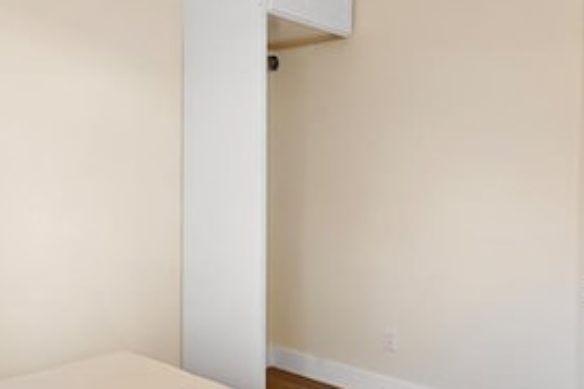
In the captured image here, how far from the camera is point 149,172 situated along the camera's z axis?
129 inches

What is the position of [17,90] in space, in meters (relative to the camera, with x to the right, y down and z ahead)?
(-1.25, -0.47, 2.67)

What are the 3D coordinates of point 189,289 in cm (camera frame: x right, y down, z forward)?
(-59, 53, 345)

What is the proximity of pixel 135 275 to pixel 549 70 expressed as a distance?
2317 mm

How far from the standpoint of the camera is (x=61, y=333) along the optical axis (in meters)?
2.89

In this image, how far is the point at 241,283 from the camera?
10.6 feet

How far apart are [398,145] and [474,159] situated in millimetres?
441

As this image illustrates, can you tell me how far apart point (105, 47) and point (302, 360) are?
2.37 m

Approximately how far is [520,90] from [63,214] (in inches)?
92.0

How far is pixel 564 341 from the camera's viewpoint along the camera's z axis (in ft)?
10.2

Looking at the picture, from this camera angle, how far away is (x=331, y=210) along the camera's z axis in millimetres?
3917

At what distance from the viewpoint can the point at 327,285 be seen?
3.97 metres

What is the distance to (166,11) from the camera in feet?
11.0

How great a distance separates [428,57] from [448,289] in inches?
50.2

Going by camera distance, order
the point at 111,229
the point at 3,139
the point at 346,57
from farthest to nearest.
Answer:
the point at 346,57 → the point at 111,229 → the point at 3,139

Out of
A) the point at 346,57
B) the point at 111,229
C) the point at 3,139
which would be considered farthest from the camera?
the point at 346,57

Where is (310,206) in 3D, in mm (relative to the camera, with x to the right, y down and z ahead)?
(106, 69, 4024)

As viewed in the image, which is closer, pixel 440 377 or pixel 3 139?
pixel 3 139

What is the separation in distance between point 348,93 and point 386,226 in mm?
844

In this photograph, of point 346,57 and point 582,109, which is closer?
point 582,109

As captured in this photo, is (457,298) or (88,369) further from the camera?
(457,298)

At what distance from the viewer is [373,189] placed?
3.72 meters

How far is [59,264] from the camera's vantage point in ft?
9.44
